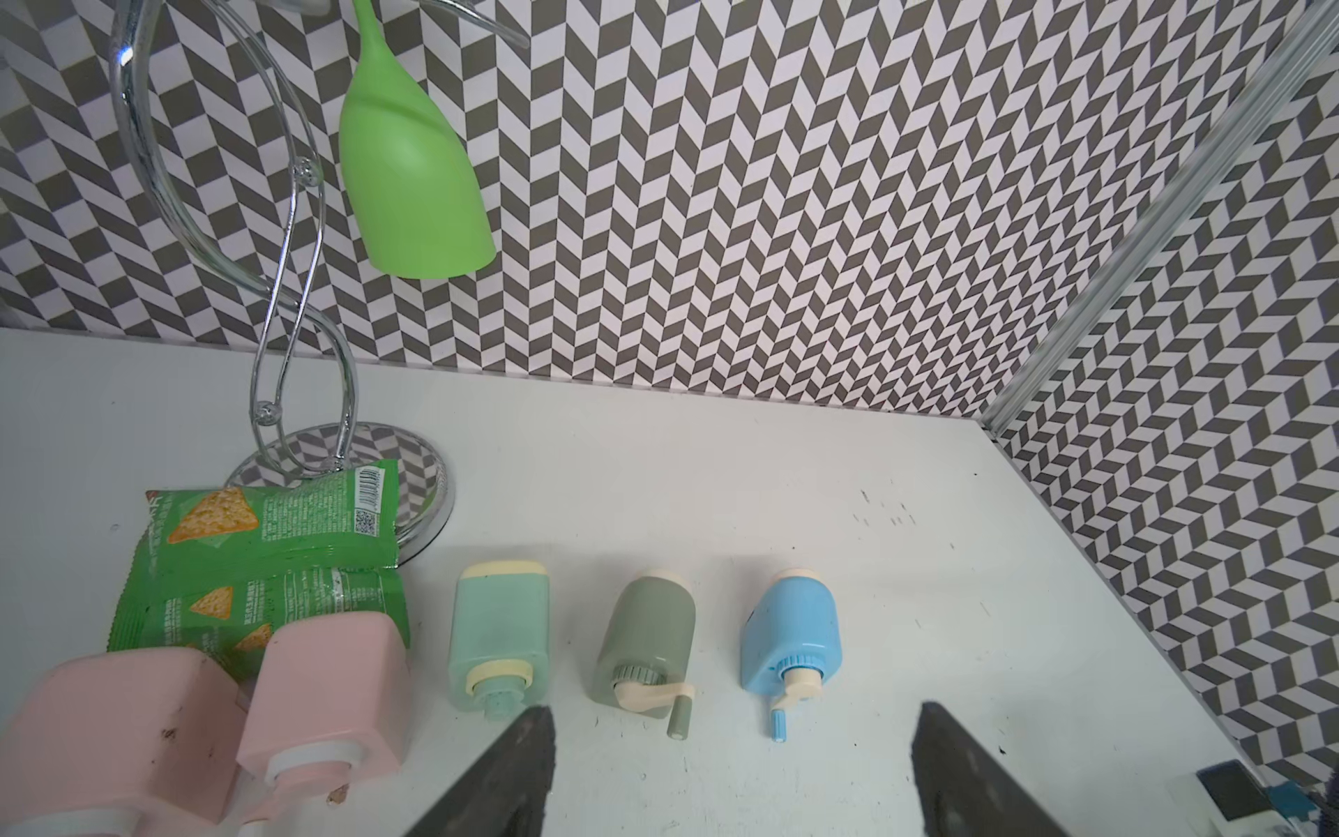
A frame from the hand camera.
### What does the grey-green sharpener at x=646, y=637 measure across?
2 inches

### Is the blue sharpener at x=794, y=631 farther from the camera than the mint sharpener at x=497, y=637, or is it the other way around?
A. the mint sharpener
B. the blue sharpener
B

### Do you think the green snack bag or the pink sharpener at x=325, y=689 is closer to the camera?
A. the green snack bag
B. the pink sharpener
B

